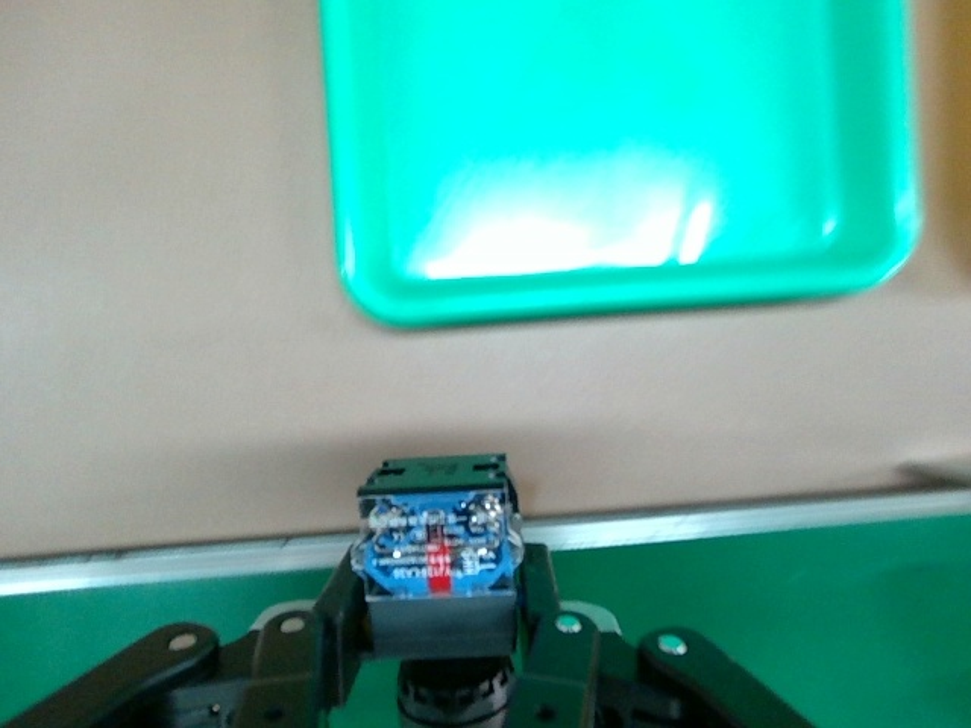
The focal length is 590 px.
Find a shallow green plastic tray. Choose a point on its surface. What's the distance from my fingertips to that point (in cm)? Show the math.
Where the fingertips would meet: at (450, 580), depth ≈ 16.4 cm
Shallow green plastic tray: at (543, 158), depth ≈ 27.6 cm
Forward = object depth - fingertip depth = 27.6 - 16.4 = 11.2 cm
Right of the fingertips ≈ 3.6 cm
Down from the fingertips ≈ -15.8 cm
Straight-line distance = √(forward² + right² + down²) = √(11.2² + 3.6² + (-15.8)²) = 19.7 cm
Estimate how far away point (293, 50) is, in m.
0.277
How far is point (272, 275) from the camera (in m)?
0.280
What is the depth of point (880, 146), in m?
0.257
